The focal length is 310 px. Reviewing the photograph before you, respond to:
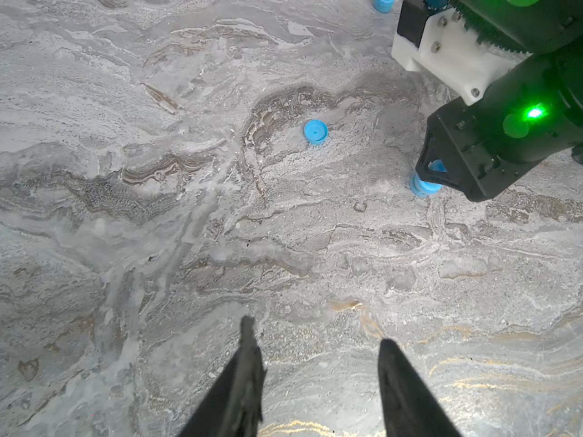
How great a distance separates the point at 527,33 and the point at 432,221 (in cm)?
20.8

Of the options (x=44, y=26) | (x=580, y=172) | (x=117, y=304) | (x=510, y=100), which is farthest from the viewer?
(x=44, y=26)

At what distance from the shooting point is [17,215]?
0.301 m

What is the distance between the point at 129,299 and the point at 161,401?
8.0cm

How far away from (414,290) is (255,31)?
13.35 inches

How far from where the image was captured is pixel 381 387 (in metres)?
0.099

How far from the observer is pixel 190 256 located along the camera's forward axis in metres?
0.295

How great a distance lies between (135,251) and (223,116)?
0.154 meters

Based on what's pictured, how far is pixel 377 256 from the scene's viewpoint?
0.300 meters

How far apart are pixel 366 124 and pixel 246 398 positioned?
0.314 m

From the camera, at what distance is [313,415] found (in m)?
0.265

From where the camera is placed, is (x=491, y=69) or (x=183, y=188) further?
(x=183, y=188)

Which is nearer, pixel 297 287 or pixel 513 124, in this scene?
pixel 513 124

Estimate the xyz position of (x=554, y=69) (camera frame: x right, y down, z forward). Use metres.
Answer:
(0.134, -0.071, 0.137)

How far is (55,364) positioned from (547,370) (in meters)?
0.419

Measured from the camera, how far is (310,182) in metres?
0.318

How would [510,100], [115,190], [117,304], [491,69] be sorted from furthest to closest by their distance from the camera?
[115,190] > [117,304] > [491,69] > [510,100]

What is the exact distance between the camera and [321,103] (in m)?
0.346

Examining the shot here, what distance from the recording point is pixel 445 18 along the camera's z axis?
0.196 metres

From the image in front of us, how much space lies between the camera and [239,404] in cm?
7.5

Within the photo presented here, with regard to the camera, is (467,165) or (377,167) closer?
(467,165)

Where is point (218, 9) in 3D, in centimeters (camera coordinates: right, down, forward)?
(-9.3, -25.3, 38.0)

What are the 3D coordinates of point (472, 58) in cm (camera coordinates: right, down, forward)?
(12.7, -10.6, 19.4)
